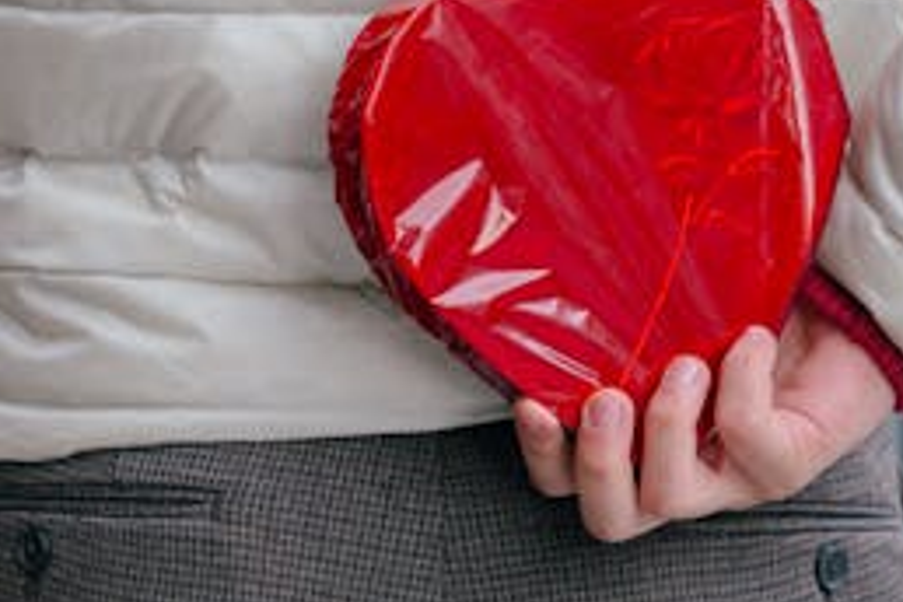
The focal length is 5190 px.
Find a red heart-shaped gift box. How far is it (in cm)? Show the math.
Pixel: (593, 159)
Edge pixels: (348, 218), (845, 99)
Apparent span = √((845 - 348)² + (218 - 99)²) = 511 px
Actual span ≈ 15.9 cm
Depth = focal length × actual span / apparent span = 5190 × 15.9 / 511 = 161.5 cm
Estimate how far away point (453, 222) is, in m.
1.61
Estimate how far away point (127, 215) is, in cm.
165.8
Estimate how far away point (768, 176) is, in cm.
162.4
